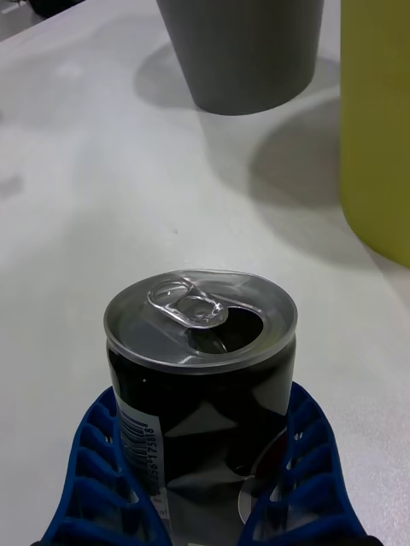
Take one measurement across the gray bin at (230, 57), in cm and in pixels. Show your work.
Real size ≈ 15.0 cm
Opposite edges: (178, 57), (315, 57)
Size in pixels = 315 - 178 = 137 px
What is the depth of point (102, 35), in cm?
62.5
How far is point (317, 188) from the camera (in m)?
0.294
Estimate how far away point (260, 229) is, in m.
0.285
